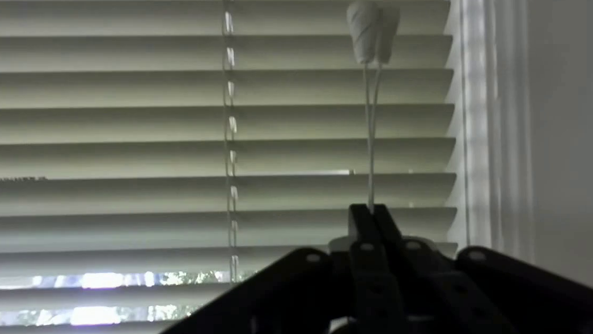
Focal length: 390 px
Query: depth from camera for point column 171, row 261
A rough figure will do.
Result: 221 millimeters
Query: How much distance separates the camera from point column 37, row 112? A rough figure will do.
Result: 222 millimeters
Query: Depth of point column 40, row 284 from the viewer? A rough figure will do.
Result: 221 millimeters
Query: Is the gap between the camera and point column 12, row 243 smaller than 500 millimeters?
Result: yes
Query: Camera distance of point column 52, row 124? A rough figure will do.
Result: 221 millimeters
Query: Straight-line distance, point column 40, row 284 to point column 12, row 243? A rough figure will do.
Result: 28 millimeters
